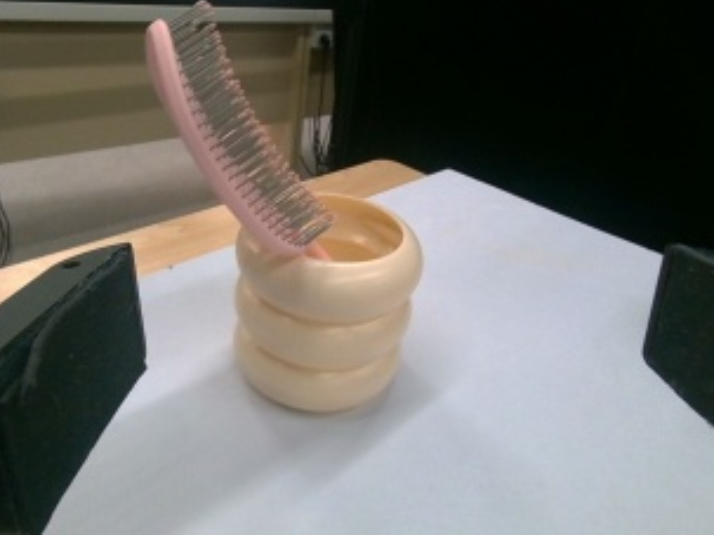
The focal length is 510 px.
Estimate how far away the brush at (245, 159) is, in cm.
20.9
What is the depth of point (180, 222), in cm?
50.8
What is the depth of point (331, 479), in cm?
26.1
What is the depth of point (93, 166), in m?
2.161
